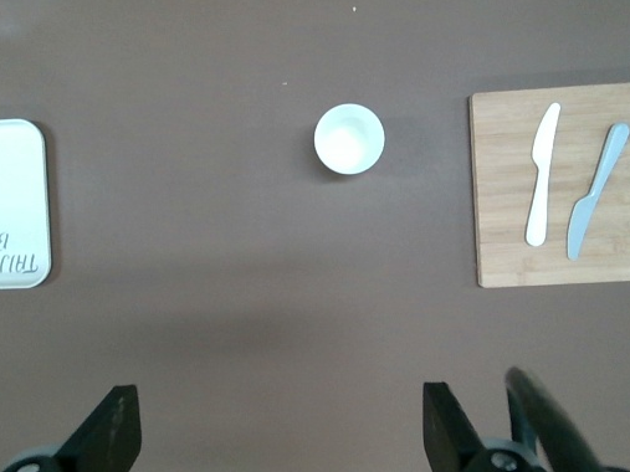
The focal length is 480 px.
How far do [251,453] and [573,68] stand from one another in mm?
634

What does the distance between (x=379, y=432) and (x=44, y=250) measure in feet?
1.629

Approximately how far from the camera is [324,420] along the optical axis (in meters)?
0.627

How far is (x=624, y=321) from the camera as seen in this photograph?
59.7cm

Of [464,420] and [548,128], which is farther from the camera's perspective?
[548,128]

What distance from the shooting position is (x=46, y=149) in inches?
24.49

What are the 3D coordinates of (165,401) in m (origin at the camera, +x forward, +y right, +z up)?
(0.636, -0.195, -0.217)

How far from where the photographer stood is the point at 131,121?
61.3 cm

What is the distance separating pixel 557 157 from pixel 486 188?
9.2 cm

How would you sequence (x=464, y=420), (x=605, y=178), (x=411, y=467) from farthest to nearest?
(x=411, y=467), (x=605, y=178), (x=464, y=420)

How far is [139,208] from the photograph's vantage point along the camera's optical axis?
621 millimetres

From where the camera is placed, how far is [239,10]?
596 mm

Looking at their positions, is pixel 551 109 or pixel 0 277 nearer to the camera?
pixel 551 109

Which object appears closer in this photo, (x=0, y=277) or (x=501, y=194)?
(x=501, y=194)

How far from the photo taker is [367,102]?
597 millimetres

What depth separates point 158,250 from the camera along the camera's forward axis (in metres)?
0.623

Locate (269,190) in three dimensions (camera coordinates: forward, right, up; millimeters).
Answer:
(610, -58, 58)

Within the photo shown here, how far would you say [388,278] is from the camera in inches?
24.00

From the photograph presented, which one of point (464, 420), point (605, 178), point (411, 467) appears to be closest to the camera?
point (464, 420)

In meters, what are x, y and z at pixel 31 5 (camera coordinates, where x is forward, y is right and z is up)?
(0.609, -0.371, 0.302)

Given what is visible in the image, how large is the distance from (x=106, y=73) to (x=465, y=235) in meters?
0.504

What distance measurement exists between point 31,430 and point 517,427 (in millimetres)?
708

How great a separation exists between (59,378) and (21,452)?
0.116 m
